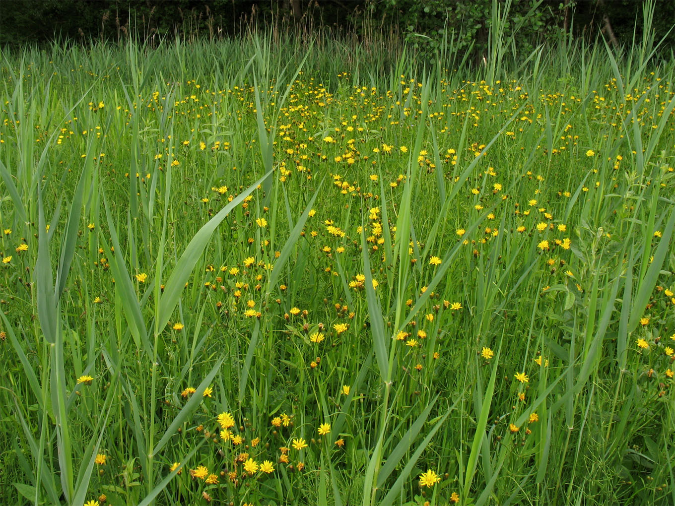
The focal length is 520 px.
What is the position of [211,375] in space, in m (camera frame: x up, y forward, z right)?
(-0.23, 0.98, -0.24)

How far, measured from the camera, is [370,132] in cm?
300

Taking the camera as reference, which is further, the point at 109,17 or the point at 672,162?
the point at 109,17

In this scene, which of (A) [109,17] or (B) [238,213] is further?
(A) [109,17]

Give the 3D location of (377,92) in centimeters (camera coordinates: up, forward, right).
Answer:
(129, 417, 32)

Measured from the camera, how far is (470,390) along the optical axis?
1.31 m

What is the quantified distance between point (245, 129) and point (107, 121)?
1.75 meters

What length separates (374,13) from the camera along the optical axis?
11367 mm

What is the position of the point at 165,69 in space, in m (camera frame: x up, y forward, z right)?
(1.92, 5.45, -1.80)

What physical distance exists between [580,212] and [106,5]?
45.2 feet

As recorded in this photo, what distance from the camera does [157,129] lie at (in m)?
2.23

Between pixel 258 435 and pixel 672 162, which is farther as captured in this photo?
pixel 672 162

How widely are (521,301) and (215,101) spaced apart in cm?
200

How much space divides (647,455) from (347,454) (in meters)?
0.74

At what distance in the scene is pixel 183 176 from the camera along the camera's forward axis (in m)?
2.40

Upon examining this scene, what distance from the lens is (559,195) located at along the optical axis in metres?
2.58

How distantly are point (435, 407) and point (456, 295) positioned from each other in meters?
0.43

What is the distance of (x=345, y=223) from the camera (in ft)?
6.76

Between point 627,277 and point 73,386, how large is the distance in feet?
4.29

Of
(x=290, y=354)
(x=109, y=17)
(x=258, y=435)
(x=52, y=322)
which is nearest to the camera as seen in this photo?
(x=52, y=322)

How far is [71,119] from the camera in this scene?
9.67 ft

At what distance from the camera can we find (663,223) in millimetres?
2098

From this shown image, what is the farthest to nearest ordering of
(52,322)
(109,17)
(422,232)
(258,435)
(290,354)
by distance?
(109,17) → (422,232) → (290,354) → (258,435) → (52,322)
